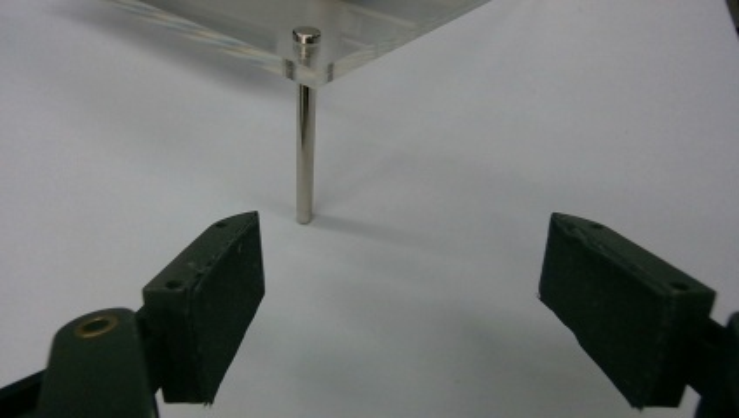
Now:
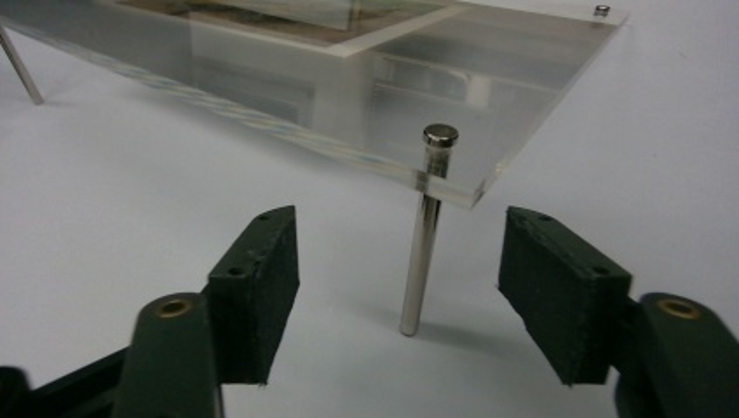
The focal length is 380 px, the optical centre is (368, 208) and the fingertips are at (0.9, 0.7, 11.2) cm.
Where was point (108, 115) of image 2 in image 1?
[39, 31]
